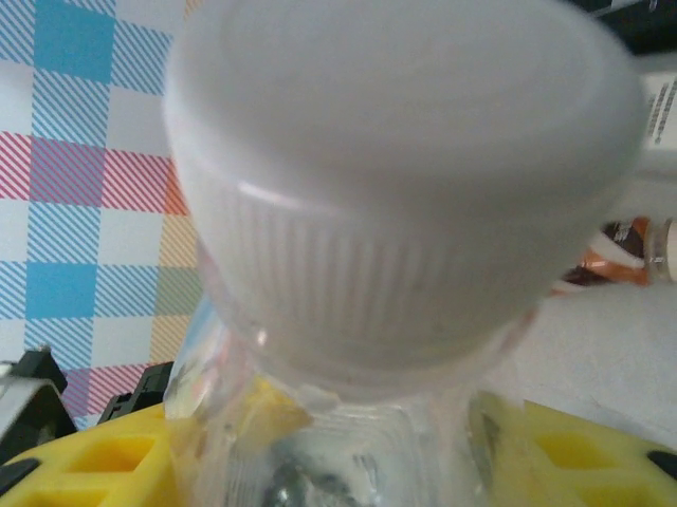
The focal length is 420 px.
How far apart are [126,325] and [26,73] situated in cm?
38.0

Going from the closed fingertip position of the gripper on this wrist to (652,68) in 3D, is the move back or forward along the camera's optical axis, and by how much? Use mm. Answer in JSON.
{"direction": "forward", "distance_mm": 105}

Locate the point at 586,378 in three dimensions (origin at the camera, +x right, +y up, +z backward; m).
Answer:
(0.160, -0.078, -0.260)

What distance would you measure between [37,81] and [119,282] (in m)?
0.295

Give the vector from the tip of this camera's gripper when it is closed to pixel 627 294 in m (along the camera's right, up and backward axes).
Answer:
(0.172, 0.012, -0.150)

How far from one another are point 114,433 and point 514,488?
2.60 inches

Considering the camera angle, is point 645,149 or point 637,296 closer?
point 645,149

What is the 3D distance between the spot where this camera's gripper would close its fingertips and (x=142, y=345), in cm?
68.9

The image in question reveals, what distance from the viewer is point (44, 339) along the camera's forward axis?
61.5 centimetres

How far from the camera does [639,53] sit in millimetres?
221

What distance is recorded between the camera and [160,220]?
654 mm

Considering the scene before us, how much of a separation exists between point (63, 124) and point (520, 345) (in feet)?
2.019

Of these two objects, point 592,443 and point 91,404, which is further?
point 91,404

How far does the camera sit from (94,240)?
24.19 inches

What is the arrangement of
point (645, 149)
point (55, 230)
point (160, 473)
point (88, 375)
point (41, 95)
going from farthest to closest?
point (88, 375)
point (55, 230)
point (41, 95)
point (645, 149)
point (160, 473)

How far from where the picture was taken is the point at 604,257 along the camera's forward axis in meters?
0.219

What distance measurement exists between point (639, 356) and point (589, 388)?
0.119 ft

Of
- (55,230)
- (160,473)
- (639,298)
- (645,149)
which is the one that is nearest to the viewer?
(160,473)

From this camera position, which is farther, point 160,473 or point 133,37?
point 133,37

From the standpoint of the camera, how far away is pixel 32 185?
1.836ft

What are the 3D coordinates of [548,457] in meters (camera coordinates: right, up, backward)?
(0.036, -0.034, -0.069)

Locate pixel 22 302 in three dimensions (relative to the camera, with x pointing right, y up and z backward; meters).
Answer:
(-0.445, -0.068, -0.589)

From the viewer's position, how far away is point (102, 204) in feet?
1.991

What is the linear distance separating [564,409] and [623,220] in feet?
0.433

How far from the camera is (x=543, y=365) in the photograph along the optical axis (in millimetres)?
285

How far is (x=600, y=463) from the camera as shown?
0.065 m

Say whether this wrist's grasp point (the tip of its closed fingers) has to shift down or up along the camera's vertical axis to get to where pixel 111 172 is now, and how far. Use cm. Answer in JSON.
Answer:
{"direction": "up", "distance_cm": 15.5}
